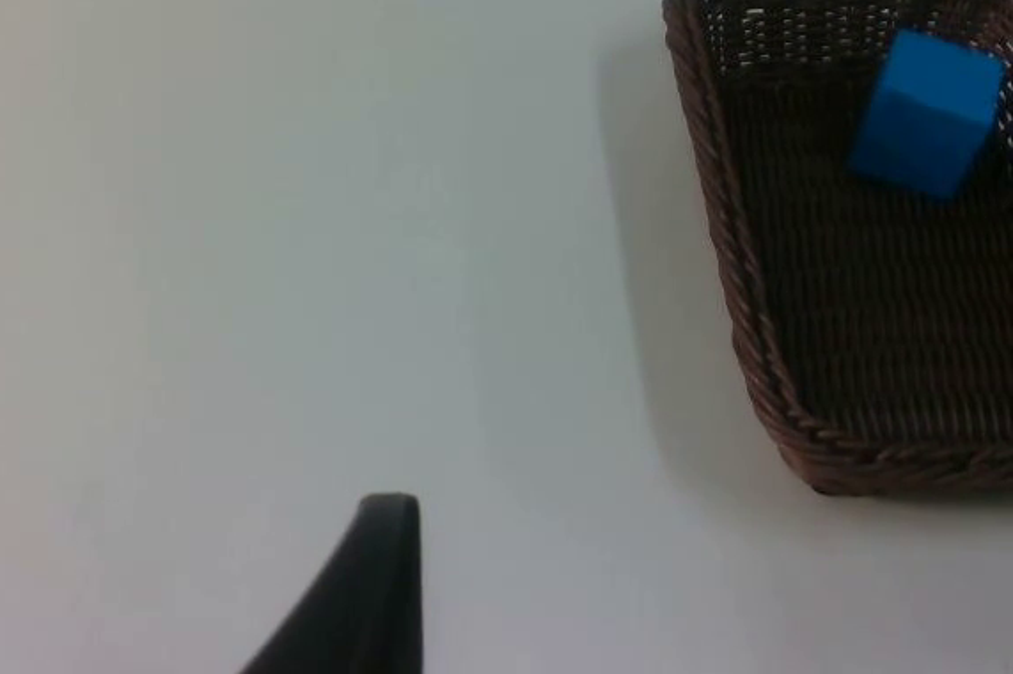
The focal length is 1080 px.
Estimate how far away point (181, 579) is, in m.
0.41
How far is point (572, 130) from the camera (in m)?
0.57
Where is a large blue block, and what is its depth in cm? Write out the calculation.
Pixel: (928, 112)
Edges: (905, 188), (954, 44)
Apparent size = √((954 − 905)² + (188 − 44)²) = 152 px
Physical size ≈ 7.0 cm
Depth = focal length × physical size / apparent size = 1080 × 7.0 / 152 = 49.7 cm
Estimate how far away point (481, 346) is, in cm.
48.3
